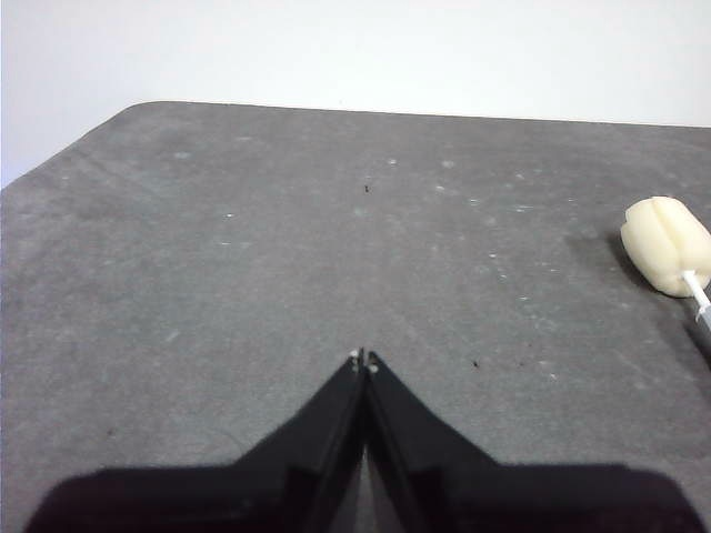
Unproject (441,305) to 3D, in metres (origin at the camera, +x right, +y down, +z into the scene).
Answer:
(0.054, 0.027, 0.348)

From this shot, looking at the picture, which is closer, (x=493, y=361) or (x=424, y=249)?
(x=493, y=361)

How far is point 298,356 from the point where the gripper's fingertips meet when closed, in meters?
0.174

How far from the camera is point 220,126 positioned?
65.8 cm

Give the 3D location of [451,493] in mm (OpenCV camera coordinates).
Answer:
(9, 24, 54)

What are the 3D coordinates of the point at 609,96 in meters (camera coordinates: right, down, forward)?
(0.343, -0.240, 0.709)

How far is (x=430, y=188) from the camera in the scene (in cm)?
51.7

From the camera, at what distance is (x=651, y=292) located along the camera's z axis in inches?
14.74

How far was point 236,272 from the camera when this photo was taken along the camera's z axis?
372 millimetres

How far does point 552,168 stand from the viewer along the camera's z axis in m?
0.576

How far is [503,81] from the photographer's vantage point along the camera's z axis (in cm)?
70.2

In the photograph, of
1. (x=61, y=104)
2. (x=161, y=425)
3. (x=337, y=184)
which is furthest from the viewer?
(x=61, y=104)

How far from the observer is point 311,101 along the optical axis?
0.725 metres

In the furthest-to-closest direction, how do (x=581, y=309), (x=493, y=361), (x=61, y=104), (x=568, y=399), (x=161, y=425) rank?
1. (x=61, y=104)
2. (x=581, y=309)
3. (x=493, y=361)
4. (x=568, y=399)
5. (x=161, y=425)

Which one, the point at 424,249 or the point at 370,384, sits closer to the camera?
the point at 370,384

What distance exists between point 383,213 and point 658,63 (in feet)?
1.617

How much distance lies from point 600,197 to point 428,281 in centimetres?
25.4

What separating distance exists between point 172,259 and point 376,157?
0.284 metres

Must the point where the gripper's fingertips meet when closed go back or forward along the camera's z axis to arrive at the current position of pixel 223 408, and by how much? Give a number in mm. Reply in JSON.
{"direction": "forward", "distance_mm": 133}

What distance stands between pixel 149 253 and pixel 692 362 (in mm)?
381

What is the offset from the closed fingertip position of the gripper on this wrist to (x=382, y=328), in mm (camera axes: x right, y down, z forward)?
(12, 13, 193)

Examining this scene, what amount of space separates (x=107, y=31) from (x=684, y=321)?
0.748 meters

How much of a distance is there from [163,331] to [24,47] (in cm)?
61.3

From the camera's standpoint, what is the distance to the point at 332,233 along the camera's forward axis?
427 millimetres

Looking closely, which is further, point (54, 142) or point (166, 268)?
point (54, 142)

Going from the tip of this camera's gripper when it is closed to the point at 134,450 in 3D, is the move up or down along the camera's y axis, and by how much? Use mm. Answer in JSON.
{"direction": "down", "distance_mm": 61}

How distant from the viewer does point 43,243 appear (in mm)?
396
